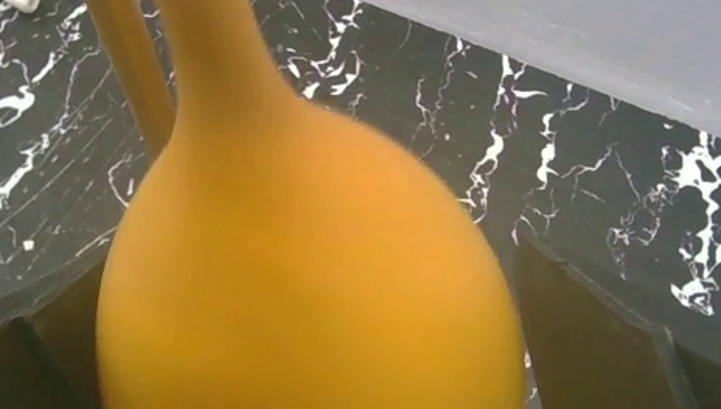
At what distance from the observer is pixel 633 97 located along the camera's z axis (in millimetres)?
453

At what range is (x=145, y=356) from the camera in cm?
9.3

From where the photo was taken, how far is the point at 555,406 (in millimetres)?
126

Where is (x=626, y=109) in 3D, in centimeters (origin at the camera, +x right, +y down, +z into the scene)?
(17.8, -6.4, 45.3)

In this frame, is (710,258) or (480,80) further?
(480,80)

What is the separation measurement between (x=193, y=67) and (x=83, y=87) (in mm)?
391

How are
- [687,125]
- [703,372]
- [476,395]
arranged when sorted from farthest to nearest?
1. [687,125]
2. [476,395]
3. [703,372]

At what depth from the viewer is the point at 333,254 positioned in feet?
0.289

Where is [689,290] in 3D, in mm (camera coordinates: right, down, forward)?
(190, 49, 399)

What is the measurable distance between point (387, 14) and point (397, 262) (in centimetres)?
40.6

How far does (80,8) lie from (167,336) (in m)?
0.429

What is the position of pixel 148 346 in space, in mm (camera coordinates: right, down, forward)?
(-29, 19, 92)

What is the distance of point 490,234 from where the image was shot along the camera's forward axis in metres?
0.404

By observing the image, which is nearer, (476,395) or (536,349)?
(476,395)

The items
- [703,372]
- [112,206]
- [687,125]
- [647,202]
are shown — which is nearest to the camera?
[703,372]

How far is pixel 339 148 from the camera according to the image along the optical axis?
0.296 feet

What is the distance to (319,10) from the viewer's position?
0.469 m

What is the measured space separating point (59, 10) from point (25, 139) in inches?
4.14

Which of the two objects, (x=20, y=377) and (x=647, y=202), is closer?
(x=20, y=377)

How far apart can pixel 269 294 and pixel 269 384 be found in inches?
0.48

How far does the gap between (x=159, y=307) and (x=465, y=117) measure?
368 mm

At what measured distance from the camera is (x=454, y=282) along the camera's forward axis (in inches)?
3.89

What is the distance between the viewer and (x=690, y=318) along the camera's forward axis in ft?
0.323
